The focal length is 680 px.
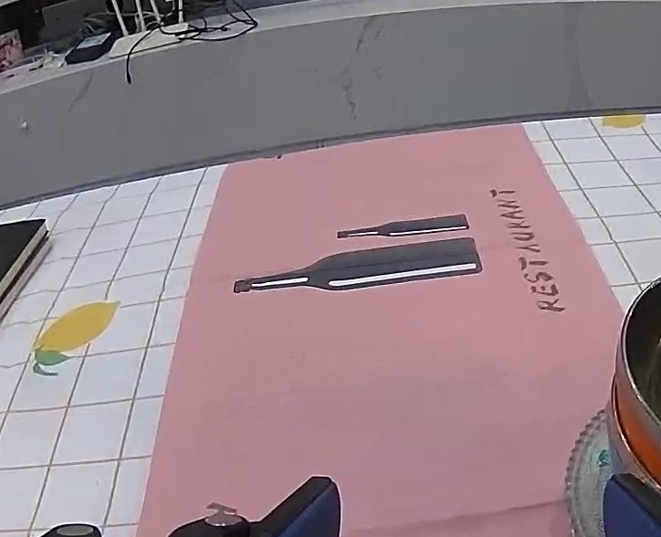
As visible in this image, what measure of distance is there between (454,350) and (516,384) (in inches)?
1.81

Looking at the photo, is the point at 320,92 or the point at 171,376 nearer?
the point at 171,376

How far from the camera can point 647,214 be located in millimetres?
482

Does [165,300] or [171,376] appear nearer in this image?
[171,376]

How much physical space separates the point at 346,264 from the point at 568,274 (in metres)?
0.154

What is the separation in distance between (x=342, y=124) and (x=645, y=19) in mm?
774

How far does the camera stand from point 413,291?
1.460 feet

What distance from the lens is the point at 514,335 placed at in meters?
0.396

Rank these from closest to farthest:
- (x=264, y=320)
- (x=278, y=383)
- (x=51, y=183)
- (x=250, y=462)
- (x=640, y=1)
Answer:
1. (x=250, y=462)
2. (x=278, y=383)
3. (x=264, y=320)
4. (x=640, y=1)
5. (x=51, y=183)

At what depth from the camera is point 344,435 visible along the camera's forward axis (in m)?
0.354

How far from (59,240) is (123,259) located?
3.70 inches

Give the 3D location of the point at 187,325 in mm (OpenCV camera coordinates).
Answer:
(-97, 37, 455)

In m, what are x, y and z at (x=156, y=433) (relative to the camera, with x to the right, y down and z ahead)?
(-0.102, 0.091, 0.377)

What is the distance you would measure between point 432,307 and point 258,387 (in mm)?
121

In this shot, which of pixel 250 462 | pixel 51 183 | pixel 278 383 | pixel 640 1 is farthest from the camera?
pixel 51 183

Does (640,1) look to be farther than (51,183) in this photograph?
No

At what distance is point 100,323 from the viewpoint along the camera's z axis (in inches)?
18.57

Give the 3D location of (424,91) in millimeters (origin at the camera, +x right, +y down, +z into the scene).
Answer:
(209, -416, 1559)

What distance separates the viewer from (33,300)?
0.516 meters

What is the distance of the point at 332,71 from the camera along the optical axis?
152.8 centimetres

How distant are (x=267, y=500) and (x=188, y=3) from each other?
60.58 inches

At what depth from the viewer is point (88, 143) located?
1.587m

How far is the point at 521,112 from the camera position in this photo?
1.593 m
